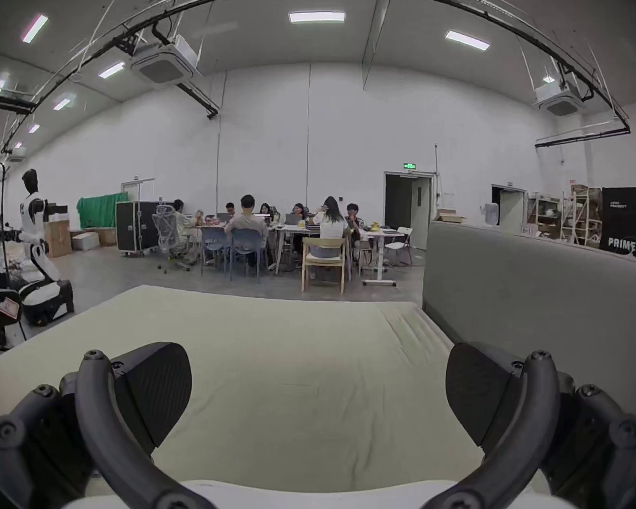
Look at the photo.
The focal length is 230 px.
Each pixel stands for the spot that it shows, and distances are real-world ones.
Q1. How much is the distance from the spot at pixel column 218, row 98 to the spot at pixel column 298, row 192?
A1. 12.9 ft

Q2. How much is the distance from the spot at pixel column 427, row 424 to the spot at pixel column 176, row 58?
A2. 14.1 ft

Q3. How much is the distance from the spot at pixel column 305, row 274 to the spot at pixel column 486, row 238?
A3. 8.7 ft

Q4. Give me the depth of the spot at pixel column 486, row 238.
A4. 2.3 ft

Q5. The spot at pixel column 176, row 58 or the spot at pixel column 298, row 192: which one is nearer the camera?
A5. The spot at pixel column 176, row 58

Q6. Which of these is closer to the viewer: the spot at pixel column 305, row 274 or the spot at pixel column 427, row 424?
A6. The spot at pixel column 427, row 424

